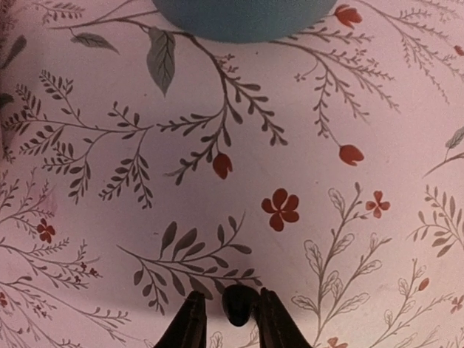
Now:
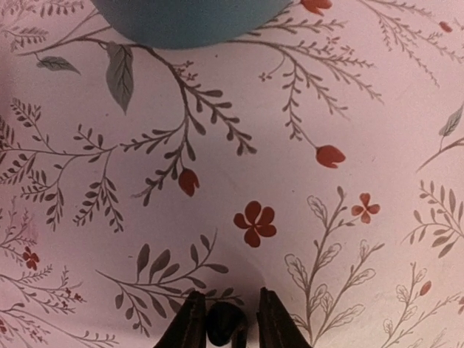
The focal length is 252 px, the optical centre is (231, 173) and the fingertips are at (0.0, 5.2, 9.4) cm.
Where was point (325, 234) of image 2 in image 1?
[341, 224]
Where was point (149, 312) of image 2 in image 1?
[168, 289]
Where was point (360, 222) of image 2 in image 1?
[372, 216]
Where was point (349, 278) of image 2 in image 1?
[359, 267]
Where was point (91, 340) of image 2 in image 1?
[101, 317]
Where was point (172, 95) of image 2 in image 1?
[213, 84]
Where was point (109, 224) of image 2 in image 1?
[138, 201]
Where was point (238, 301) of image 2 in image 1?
[257, 282]
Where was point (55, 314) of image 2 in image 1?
[65, 289]
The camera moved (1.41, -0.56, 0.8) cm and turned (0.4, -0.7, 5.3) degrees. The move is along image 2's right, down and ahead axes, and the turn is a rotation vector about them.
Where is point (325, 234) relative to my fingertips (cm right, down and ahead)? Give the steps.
In image 1: (341, 224)
Lens distortion: too large to triangulate
Depth by eye ~ 9.3 cm
Right of the camera ~ 3.7 cm
Down from the camera ~ 2.4 cm
From the fingertips = (right, down, depth) - fingertips = (3.7, 2.4, 9.3) - (0.0, 5.2, 9.4) = (3.7, -2.8, -0.1) cm
If I closed now, would that point be between the fingertips? no
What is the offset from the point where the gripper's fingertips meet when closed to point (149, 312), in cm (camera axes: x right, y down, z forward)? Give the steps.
In image 1: (168, 289)
Lens distortion: too large to triangulate
Depth by eye ~ 9.9 cm
Right of the camera ~ -3.7 cm
Down from the camera ~ 6.3 cm
From the fingertips = (right, down, depth) - fingertips = (-3.7, 6.3, 9.9) - (0.0, 5.2, 9.4) = (-3.7, 1.1, 0.5) cm
If I closed now, would that point be between the fingertips? maybe
